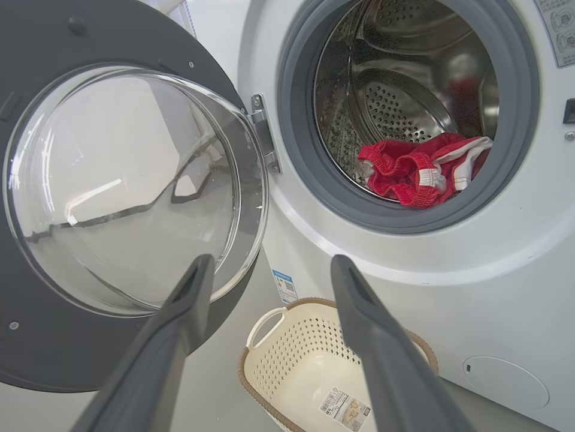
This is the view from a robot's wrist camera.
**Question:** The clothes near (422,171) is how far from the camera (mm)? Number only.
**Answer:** 409

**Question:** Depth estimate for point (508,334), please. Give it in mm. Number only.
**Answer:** 375

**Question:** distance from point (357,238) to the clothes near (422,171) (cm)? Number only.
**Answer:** 14.1

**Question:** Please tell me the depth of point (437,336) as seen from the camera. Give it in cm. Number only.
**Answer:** 45.6

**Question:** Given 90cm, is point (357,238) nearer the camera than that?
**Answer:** yes

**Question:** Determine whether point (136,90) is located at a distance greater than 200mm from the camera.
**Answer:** yes

